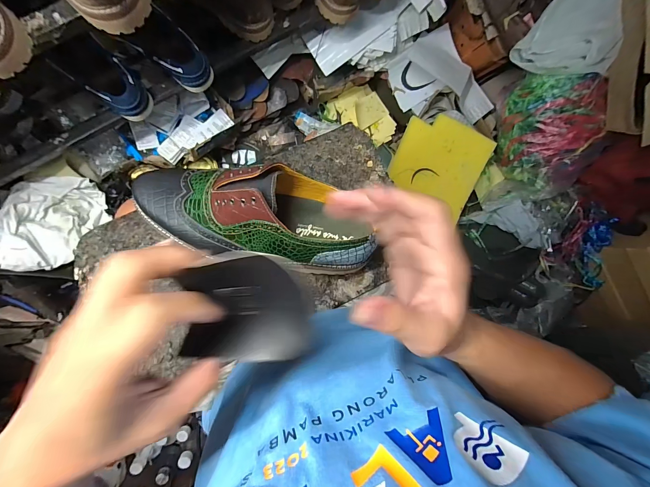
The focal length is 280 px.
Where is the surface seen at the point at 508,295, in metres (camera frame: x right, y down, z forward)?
(0.554, 0.157, 0.841)

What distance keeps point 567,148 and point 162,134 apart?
3.181 feet

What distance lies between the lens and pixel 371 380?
0.260 meters

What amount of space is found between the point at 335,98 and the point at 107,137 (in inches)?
24.08

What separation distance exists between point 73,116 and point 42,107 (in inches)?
2.00

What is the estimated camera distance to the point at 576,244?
0.786 metres

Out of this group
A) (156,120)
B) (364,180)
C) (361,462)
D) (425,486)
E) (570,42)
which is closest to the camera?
(425,486)

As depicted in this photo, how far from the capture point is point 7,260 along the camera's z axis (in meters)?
0.585

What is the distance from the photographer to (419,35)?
759mm

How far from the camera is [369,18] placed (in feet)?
2.198

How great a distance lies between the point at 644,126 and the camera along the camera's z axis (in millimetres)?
505

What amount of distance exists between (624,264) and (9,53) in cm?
123.6

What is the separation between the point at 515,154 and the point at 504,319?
0.464 metres

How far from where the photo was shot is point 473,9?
0.653 metres

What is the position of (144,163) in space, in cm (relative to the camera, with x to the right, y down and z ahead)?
(-46.3, -20.6, 71.6)

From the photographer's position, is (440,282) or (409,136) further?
(409,136)

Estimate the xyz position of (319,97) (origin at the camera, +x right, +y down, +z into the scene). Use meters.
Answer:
(-0.014, -0.410, 0.781)

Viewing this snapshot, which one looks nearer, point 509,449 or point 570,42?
point 509,449

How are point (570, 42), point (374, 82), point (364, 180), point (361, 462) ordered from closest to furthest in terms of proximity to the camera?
point (361, 462) < point (364, 180) < point (570, 42) < point (374, 82)

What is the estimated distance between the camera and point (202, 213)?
327 mm

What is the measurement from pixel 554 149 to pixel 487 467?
731mm

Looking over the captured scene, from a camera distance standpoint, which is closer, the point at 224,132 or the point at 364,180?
the point at 364,180

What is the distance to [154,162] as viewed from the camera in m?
0.712
